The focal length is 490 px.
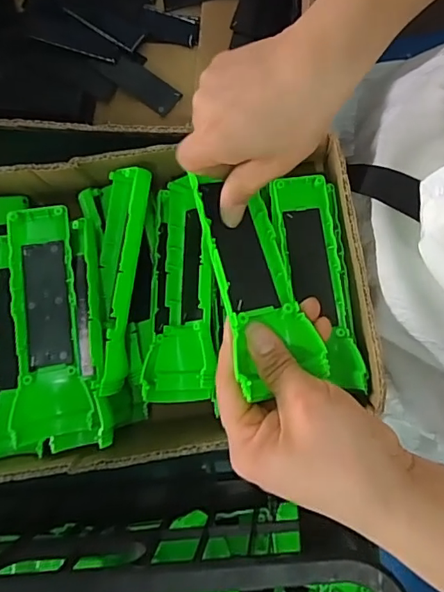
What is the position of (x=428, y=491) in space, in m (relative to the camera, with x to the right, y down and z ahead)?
(0.101, 0.086, 0.253)

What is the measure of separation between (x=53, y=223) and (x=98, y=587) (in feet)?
0.781

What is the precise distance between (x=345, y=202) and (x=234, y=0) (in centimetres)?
24.1

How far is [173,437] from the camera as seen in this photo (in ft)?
1.351

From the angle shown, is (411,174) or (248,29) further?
(248,29)

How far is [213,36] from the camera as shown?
1.408 ft

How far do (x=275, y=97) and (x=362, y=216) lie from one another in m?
0.163

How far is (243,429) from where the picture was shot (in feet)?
0.888

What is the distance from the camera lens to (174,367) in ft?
1.296

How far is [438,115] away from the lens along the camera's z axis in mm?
292

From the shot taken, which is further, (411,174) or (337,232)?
(337,232)

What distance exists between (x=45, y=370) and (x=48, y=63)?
281 millimetres

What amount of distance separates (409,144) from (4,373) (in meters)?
0.352

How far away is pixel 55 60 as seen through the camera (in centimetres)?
44.5

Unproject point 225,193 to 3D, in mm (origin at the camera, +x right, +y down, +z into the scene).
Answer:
(4, -69, 297)

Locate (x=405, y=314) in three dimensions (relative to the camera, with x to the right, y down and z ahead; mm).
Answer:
(131, 7, 343)

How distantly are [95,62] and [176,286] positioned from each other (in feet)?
0.777

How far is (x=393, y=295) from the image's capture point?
1.127ft

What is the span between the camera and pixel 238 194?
294 mm

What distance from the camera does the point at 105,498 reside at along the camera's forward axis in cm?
46.1
